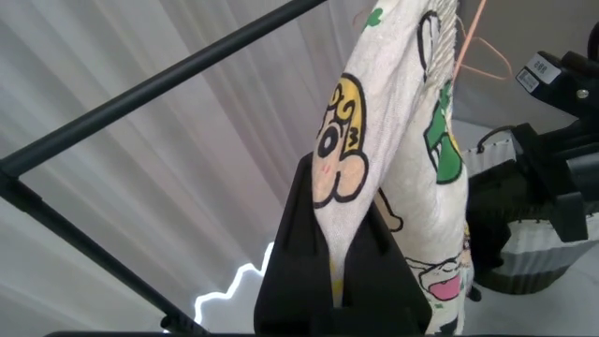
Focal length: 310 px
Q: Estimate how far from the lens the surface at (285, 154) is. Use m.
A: 1.510
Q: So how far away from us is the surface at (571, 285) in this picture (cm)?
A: 103.3
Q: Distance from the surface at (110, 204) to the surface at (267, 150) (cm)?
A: 66.4
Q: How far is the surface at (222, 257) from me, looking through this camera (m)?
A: 1.534
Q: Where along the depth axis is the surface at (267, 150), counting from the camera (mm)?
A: 1422
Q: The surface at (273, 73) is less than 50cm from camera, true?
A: No
